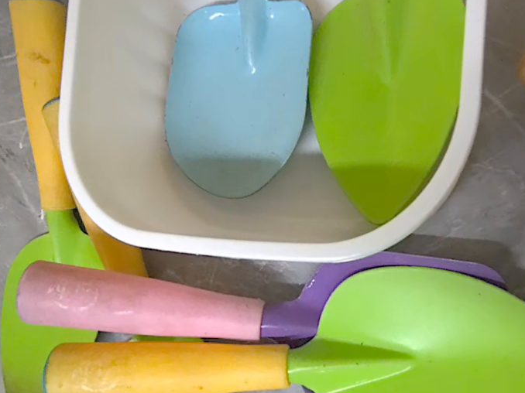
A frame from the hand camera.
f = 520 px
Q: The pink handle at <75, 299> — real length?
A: 101 millimetres
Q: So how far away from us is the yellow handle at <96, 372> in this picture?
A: 215 millimetres
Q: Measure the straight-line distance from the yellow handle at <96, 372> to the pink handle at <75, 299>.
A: 30 millimetres
